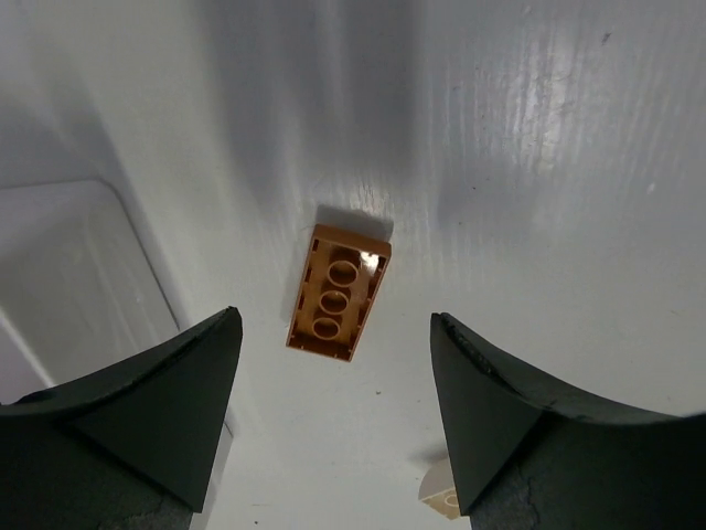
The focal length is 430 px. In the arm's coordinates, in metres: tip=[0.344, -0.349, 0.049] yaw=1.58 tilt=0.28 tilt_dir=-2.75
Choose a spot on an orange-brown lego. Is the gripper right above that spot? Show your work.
Orange-brown lego: pixel (337, 293)
Where the gripper would land: (345, 269)
Offset right in the picture ≈ -0.003 m
Offset up in the picture ≈ -0.012 m
Picture right, in the arm's axes = (cos(yaw), sin(yaw)) = (cos(1.58), sin(1.58)) = (-0.009, 1.000)
Picture up, in the arm's axes = (-sin(yaw), cos(yaw)) = (-1.000, -0.009)
Move = offset right · picture right + offset up · picture up = -0.003 · (-0.009, 1.000) + (-0.012) · (-1.000, -0.009) = (0.012, -0.003) m
New position = tip + move = (0.344, -0.349) + (0.012, -0.003) = (0.356, -0.352) m
Distance to move = √(0.012² + (-0.003)²) = 0.012 m
Lined up (within 0.02 m)? 0.012 < 0.02, so yes
